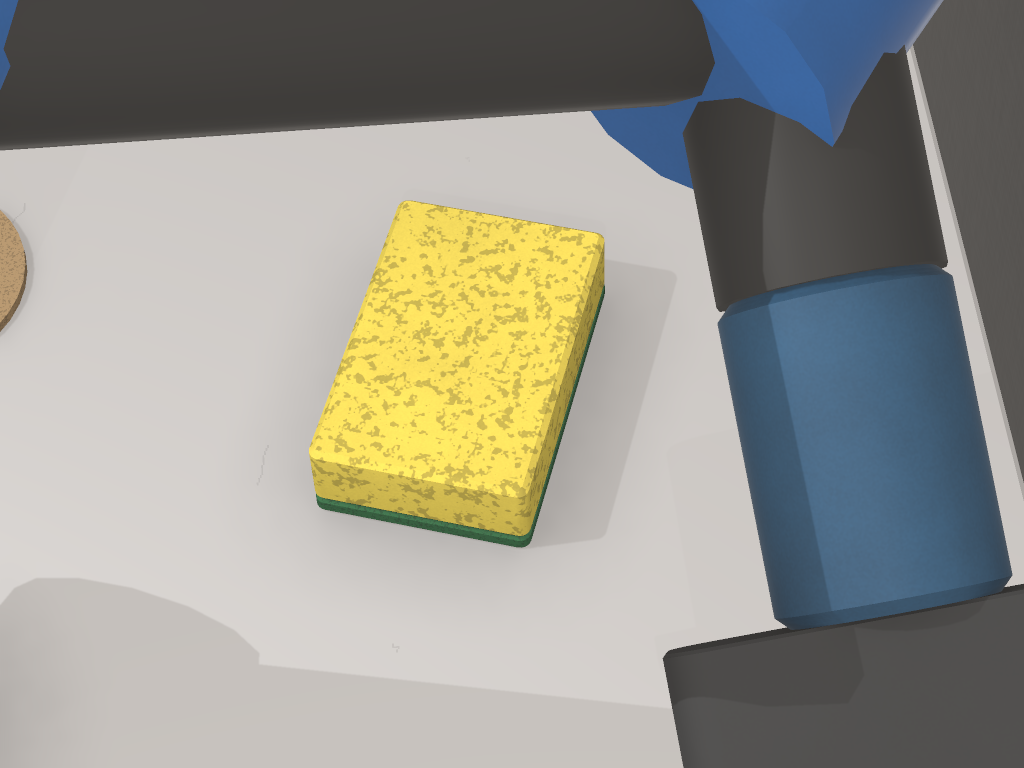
the sponge, width
(Unit: meters) No need to be exact.
Answer: 0.08 m
Range to the sponge in meters? No need to be exact.
Answer: 0.88 m
